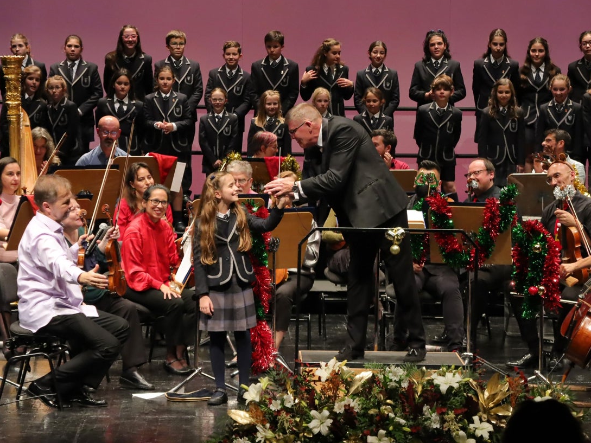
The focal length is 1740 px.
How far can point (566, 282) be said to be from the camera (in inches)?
466

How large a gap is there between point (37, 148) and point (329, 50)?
4118mm

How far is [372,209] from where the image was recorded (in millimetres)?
9681

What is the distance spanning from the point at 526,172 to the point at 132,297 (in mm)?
6265

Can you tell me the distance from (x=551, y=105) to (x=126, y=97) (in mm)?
4264

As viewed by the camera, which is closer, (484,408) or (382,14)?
(484,408)

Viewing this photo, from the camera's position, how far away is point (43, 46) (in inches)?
844

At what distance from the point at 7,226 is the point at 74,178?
735 millimetres

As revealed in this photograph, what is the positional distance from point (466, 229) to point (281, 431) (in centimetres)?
508

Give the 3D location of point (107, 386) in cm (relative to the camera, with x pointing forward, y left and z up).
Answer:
(1145, 124, -109)

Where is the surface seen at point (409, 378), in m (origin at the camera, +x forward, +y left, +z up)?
(7.73, -0.51, -0.70)

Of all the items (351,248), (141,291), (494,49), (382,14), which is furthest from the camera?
(382,14)

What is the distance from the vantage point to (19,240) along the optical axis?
11562 millimetres

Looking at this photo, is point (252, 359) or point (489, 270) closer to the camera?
point (252, 359)

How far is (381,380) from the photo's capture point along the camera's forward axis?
25.4 feet

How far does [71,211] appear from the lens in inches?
426

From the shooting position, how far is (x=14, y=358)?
10.1 m

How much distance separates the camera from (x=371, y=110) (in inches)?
685

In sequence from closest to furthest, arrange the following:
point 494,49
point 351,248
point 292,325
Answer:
point 351,248 → point 292,325 → point 494,49

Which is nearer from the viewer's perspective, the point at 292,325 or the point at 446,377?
the point at 446,377

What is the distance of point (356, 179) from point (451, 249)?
2626 mm

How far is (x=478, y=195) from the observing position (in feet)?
46.3

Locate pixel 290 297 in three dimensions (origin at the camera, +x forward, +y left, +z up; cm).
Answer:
(1282, 4, -56)
